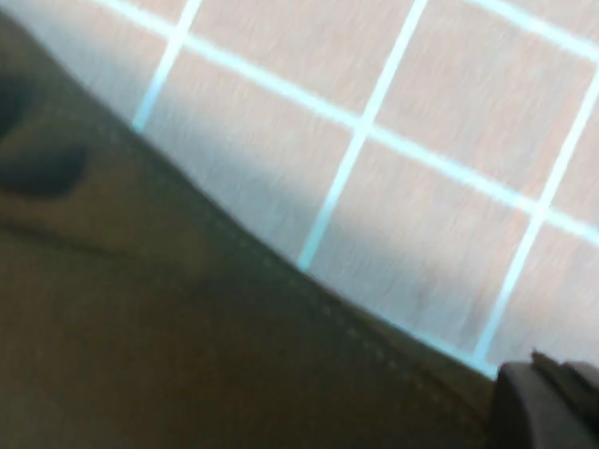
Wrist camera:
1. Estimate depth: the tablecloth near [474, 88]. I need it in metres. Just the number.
0.182
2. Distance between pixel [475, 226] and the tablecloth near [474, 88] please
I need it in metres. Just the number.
0.035
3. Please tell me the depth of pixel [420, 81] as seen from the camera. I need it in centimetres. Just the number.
17.9
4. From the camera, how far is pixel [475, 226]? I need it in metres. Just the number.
0.182
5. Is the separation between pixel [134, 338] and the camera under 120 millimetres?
no
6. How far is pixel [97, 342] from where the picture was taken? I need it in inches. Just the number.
6.4
